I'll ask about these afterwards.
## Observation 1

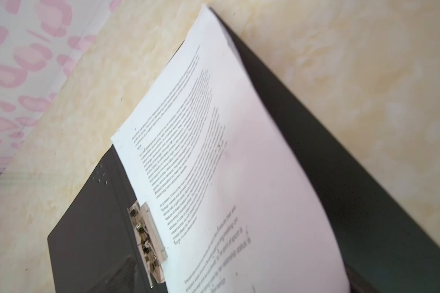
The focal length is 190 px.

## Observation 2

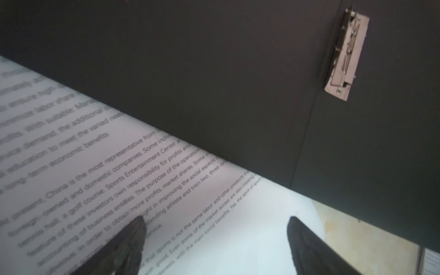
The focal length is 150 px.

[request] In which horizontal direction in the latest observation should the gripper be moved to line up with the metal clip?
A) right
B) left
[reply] A)
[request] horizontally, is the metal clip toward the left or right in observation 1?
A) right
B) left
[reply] B)
